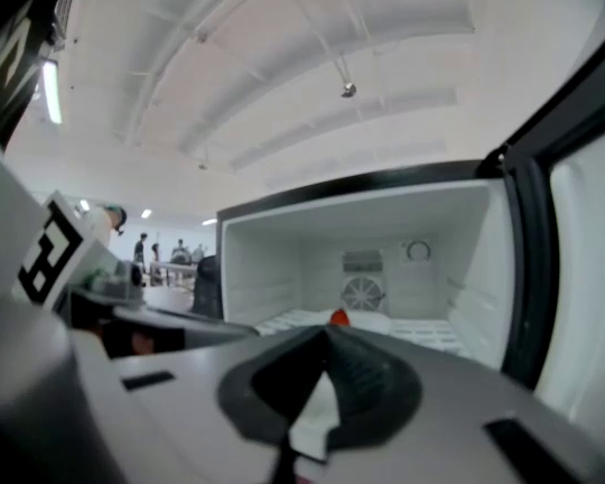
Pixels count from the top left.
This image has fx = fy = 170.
pixel x=273, y=226 depth (from camera): 28.6 cm
pixel x=329, y=245 depth estimate: 39.3 cm
pixel x=362, y=292 camera distance: 33.3 cm
pixel x=240, y=310 depth (from camera): 28.3 cm
farther target (pixel x=459, y=309, pixel x=381, y=267): pixel x=381, y=267
